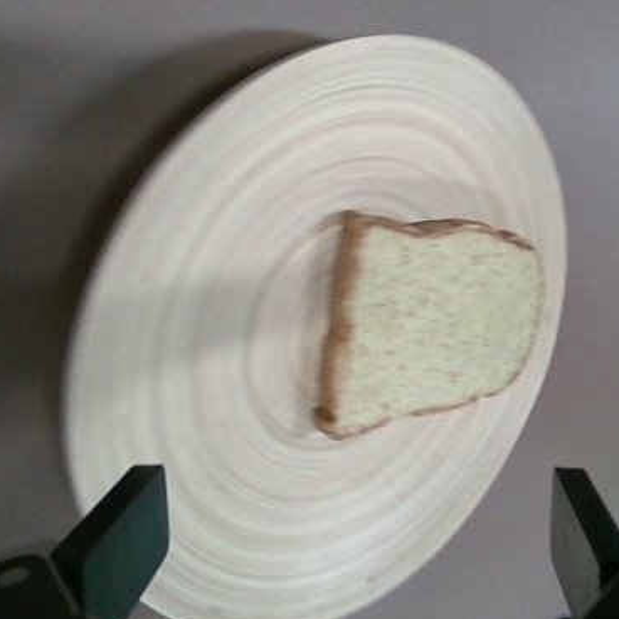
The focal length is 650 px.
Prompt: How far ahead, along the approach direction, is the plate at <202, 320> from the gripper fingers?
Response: 11 centimeters.

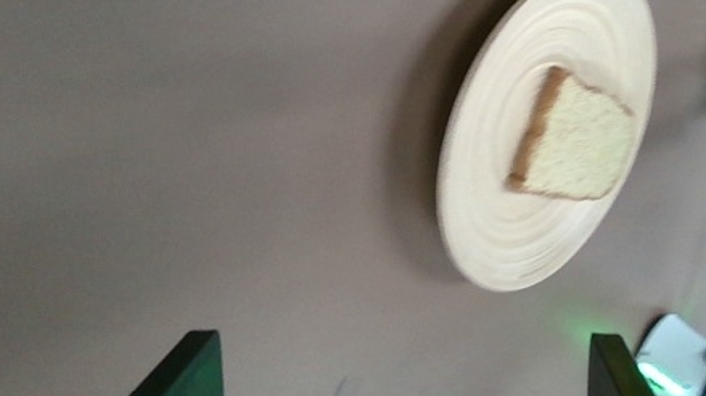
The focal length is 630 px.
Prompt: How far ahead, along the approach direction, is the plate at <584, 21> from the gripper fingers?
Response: 40 centimeters.

